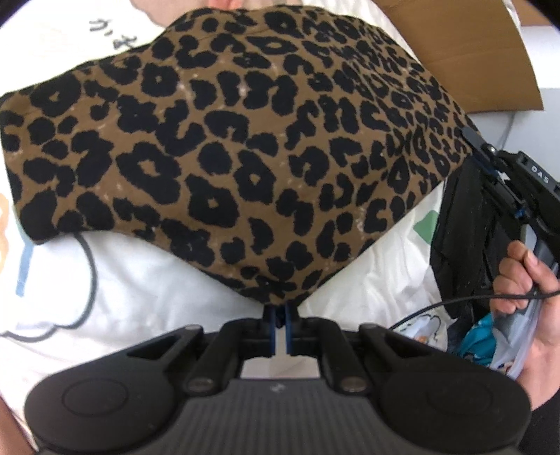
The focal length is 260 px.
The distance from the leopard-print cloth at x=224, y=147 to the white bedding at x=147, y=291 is 8.4 centimeters.
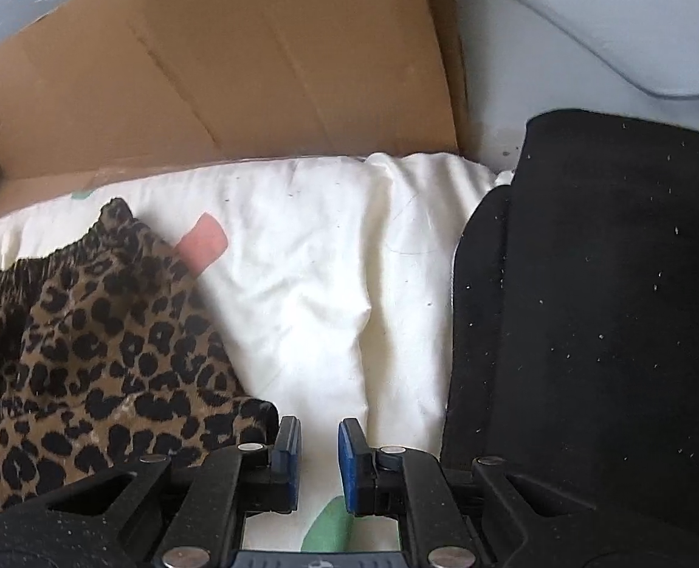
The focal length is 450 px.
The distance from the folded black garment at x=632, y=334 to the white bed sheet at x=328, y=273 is 17.4 centimeters.
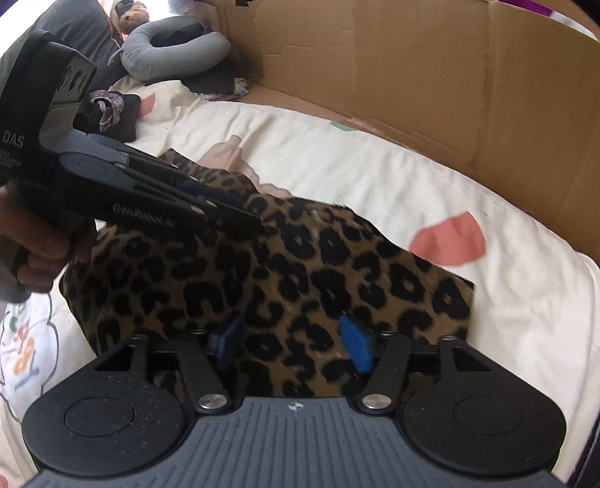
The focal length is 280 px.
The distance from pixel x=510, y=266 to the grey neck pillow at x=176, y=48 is 69.8 centimeters.
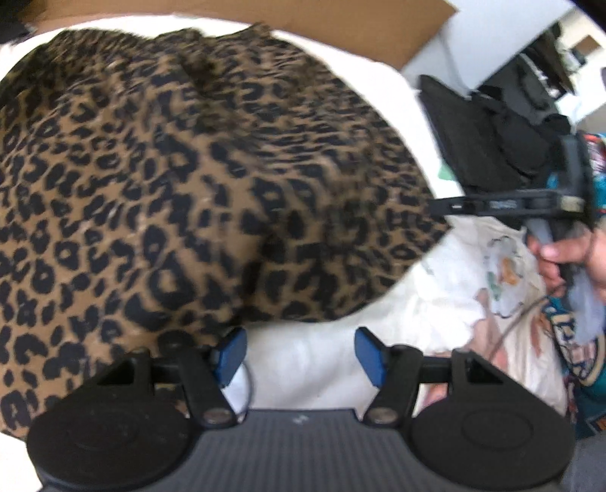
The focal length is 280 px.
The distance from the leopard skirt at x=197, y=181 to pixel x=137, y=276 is 6.4 centimeters.
